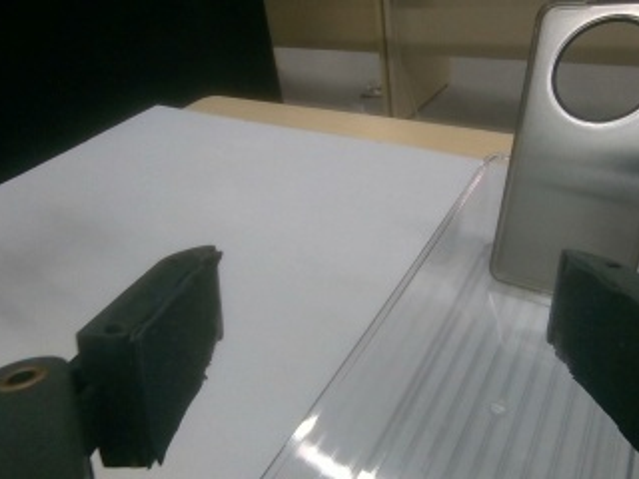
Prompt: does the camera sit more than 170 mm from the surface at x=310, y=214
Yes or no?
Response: Yes.

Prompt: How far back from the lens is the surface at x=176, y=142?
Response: 556 mm.

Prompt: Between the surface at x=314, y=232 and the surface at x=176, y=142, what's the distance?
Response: 284 mm.

